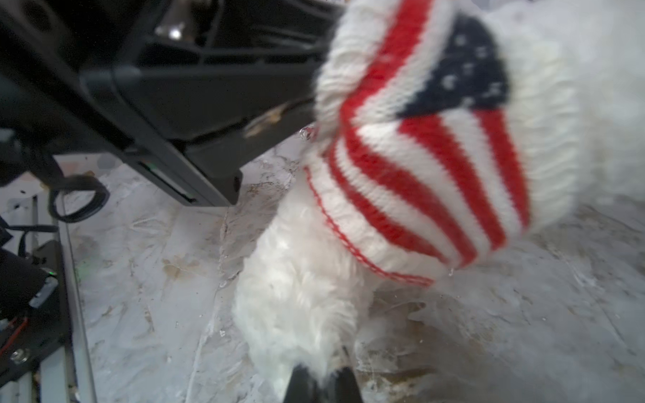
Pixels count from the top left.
> Is the spot at pixel (297,387) at less than 50 millimeters from the camera?
no
> what depth is the spot at pixel (543,159) at
73 millimeters
> Tell me by how much the spot at pixel (231,359) is farther from the camera than the spot at pixel (376,65).
156 millimeters
> I want to know how far the spot at pixel (588,72) is from the spot at pixel (376,65).
61 millimeters
> Find the real distance, not the image one, between the spot at pixel (543,159) and the spot at pixel (231,359).
260 millimeters
> How far apart, point to point, are the spot at pixel (265,79) and the spot at pixel (436,139)?
50 millimeters
